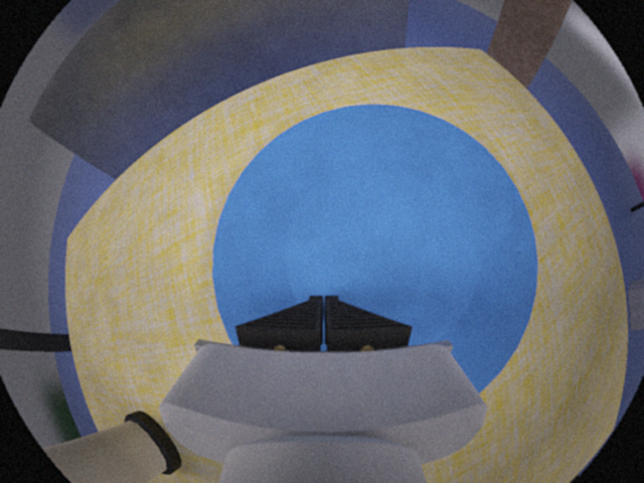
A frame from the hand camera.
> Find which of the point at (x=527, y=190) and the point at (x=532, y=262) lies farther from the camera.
the point at (x=527, y=190)
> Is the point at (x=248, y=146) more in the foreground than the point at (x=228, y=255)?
no
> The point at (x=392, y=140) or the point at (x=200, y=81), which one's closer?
the point at (x=392, y=140)
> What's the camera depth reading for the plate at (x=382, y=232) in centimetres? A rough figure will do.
about 15 cm
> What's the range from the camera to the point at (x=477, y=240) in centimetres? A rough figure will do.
about 14 cm
